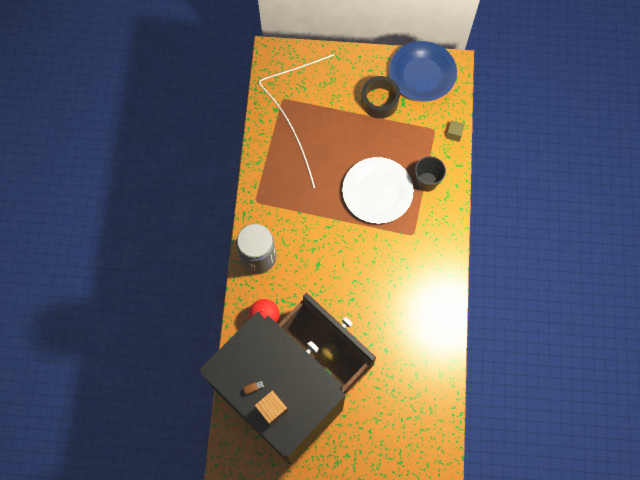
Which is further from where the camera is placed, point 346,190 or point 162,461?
point 162,461

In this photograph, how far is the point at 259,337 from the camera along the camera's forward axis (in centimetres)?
178.7

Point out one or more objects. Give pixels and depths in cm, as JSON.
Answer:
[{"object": "ball", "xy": [329, 352], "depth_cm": 198.4}]

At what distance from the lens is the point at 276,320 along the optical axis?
202.1 centimetres

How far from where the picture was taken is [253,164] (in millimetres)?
2192

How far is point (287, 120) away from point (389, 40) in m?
0.53

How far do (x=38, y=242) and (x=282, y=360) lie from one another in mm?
1362

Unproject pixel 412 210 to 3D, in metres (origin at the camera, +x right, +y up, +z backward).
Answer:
(0.231, 0.074, -2.152)

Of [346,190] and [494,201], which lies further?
[494,201]

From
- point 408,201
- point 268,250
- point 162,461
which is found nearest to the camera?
point 268,250

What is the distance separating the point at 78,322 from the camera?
8.964ft

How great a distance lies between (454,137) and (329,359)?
657 mm

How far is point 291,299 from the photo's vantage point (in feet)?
6.83

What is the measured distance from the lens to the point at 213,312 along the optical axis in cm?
274.1

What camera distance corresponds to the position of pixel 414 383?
79.51 inches

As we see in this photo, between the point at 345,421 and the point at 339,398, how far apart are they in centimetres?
26.6

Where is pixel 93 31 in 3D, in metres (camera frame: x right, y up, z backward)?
(-0.803, 0.739, -3.057)

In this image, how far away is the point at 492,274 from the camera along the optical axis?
277.7 cm
